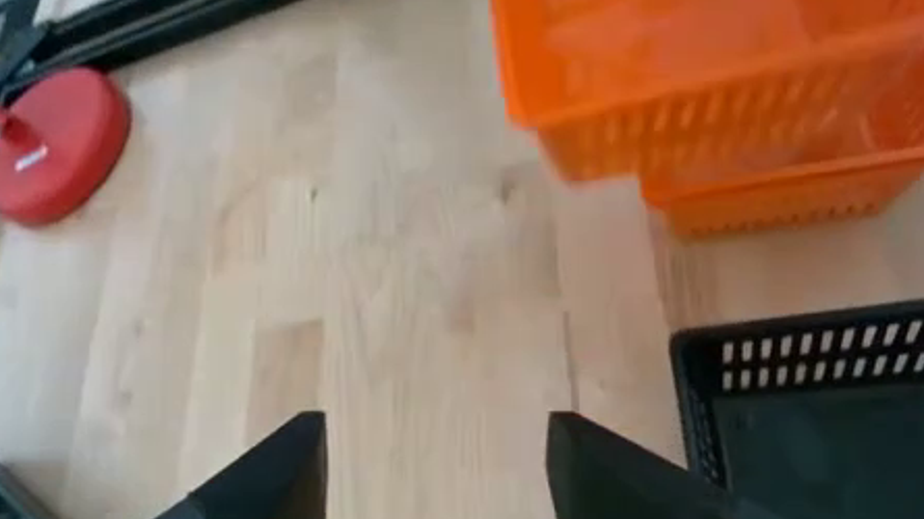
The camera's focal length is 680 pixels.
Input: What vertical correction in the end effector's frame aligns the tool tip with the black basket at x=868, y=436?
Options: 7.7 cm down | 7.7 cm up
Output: 7.7 cm down
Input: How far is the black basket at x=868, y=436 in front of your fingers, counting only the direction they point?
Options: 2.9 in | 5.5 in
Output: 5.5 in
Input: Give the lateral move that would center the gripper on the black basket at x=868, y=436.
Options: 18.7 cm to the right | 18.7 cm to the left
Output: 18.7 cm to the right
